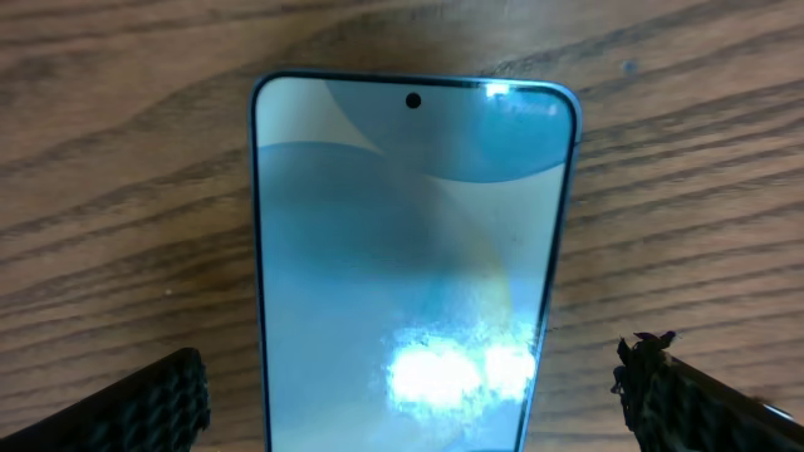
- wrist-cam end effector alignment to the phone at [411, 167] (centimetres): right by 0.3, up by 4.3
- the phone forward distance from tips along the gripper's axis (centimetres): 2.1
